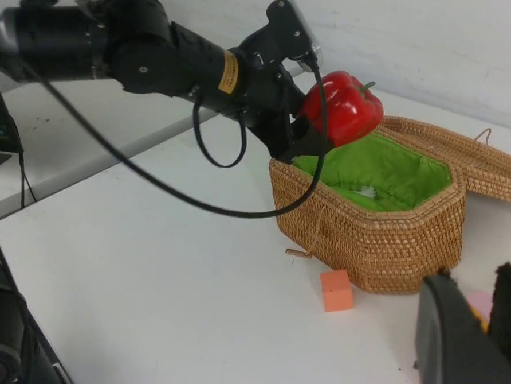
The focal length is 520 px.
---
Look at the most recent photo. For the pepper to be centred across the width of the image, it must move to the left.
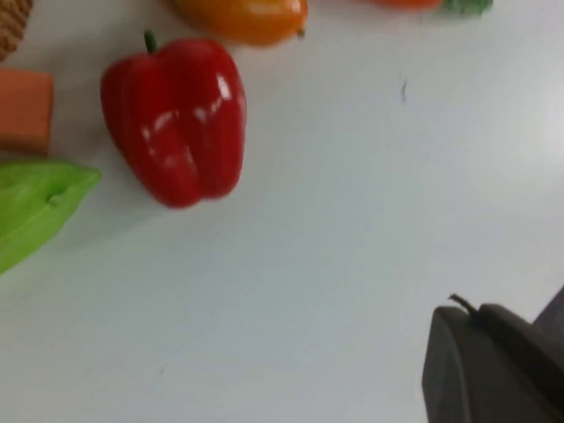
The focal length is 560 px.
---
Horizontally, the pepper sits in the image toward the left.
